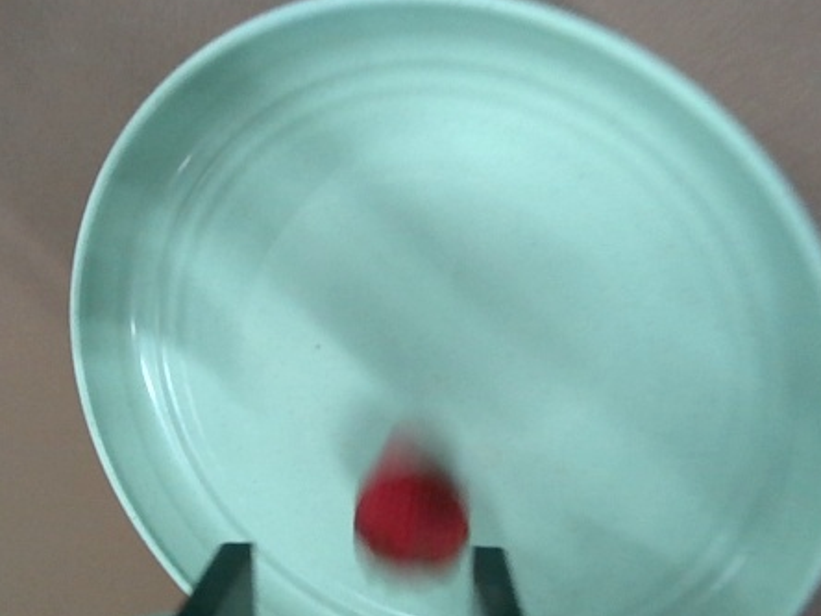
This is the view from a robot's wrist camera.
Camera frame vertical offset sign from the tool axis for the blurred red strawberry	Up.
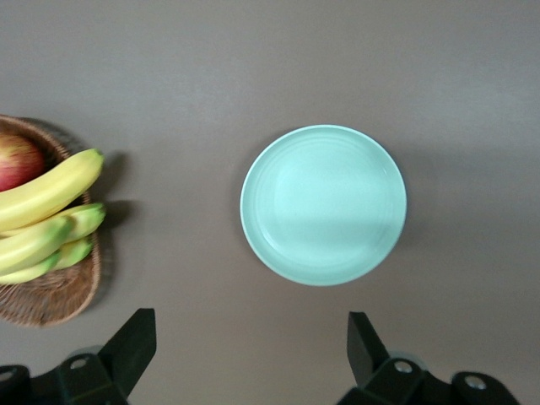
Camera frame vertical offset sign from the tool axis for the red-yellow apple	Up.
